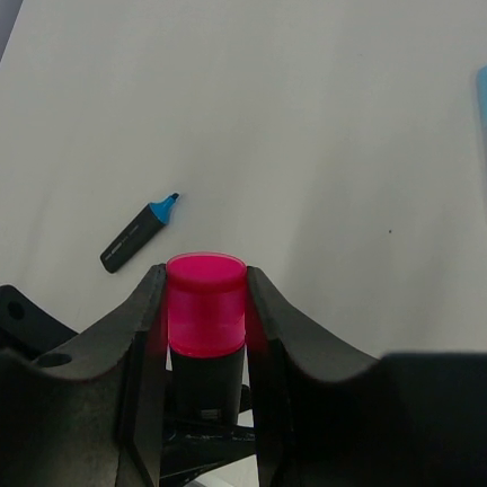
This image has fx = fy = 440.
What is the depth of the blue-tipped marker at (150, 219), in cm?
41.4
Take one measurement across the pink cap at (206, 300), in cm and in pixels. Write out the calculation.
True size ≈ 3.5 cm
Endpoints: (206, 253), (206, 357)
Apparent size = 357 - 253 = 104 px
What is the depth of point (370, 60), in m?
0.355
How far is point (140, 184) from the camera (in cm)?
43.5
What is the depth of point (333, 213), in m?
0.338
